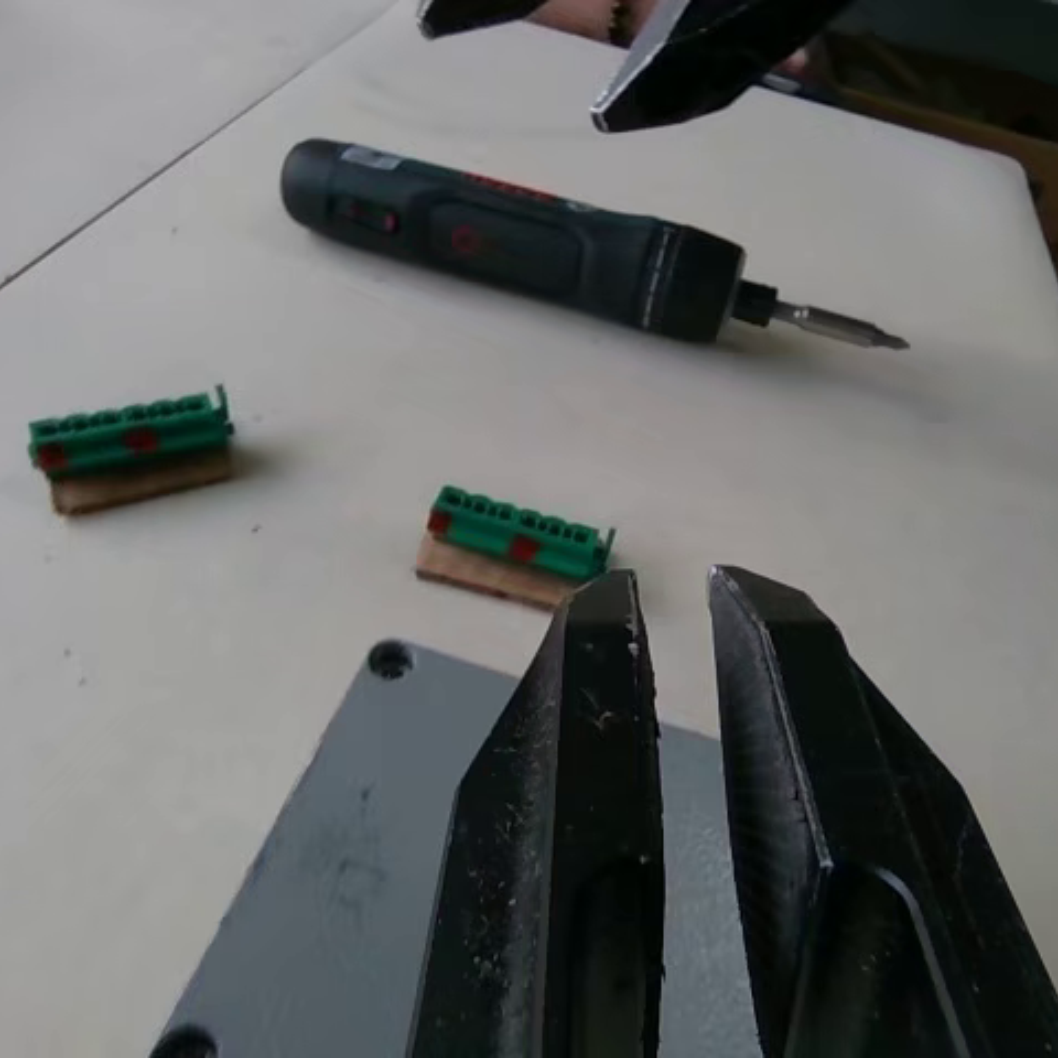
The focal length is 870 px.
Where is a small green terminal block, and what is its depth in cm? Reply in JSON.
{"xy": [468, 519], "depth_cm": 22.7}
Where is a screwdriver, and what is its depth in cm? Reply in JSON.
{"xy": [649, 274], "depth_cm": 30.3}
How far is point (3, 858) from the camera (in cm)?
16.5
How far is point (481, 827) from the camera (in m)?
0.063
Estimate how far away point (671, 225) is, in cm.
30.7
